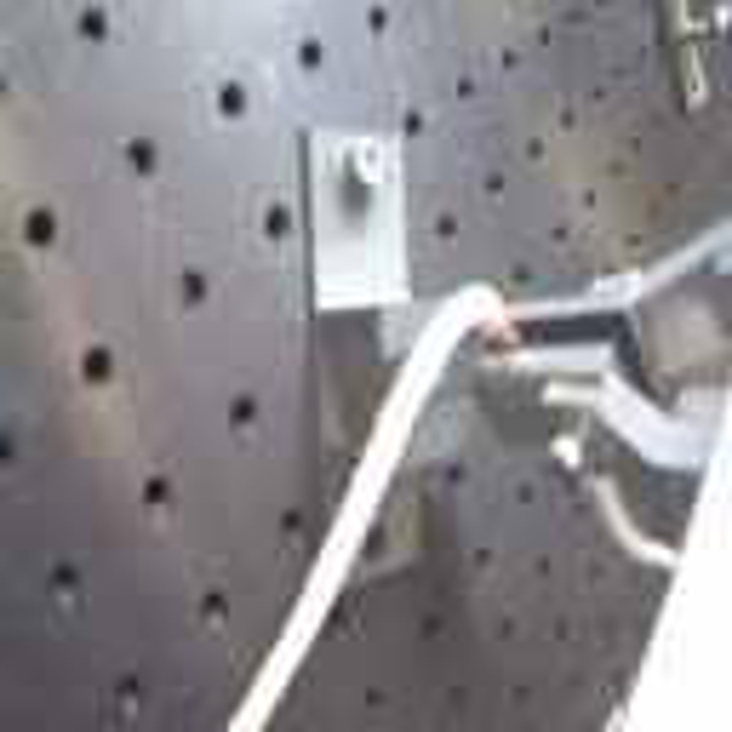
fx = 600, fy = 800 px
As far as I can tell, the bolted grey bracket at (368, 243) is fifteen centimetres from the camera.
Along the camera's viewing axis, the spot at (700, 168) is twenty-nine centimetres out.
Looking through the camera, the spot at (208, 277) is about thirteen centimetres away.
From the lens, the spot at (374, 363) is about thirteen centimetres away.
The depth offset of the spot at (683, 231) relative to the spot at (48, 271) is sixteen centimetres.
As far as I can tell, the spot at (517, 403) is thirteen centimetres from the camera.
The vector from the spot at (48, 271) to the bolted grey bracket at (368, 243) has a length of eight centimetres.
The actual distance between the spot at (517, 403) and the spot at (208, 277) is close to seven centimetres.
